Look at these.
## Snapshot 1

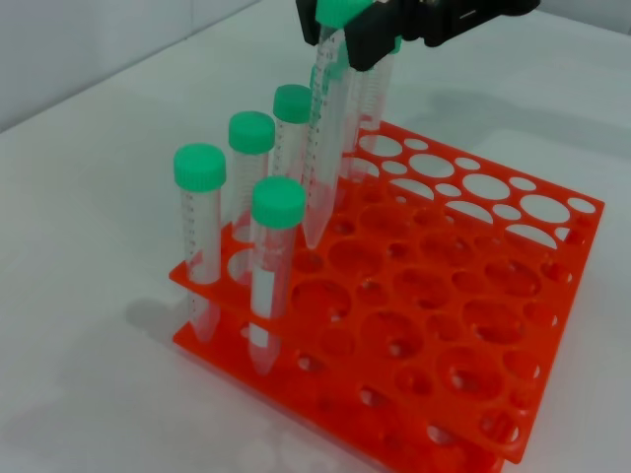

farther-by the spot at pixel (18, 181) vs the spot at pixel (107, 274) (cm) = 5
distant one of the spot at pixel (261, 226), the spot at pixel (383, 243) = spot at pixel (383, 243)
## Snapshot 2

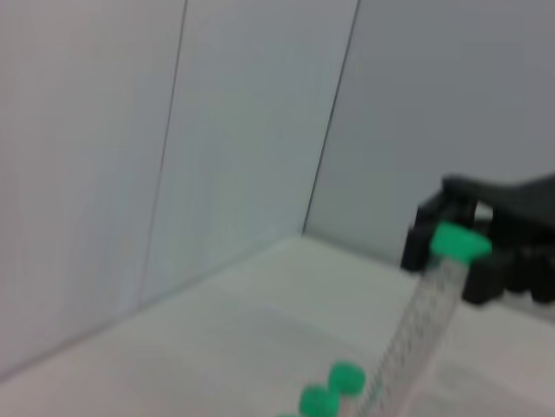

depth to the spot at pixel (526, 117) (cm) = 75
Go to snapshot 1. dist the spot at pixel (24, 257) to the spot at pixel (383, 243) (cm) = 20
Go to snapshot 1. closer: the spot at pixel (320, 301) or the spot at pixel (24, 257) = spot at pixel (320, 301)
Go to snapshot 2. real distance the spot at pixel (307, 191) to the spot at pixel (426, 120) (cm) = 19
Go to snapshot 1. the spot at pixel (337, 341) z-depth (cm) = 26
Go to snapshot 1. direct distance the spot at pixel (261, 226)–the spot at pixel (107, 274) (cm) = 15
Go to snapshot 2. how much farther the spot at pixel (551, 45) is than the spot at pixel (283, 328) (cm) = 10
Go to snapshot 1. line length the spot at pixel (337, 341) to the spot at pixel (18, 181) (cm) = 26
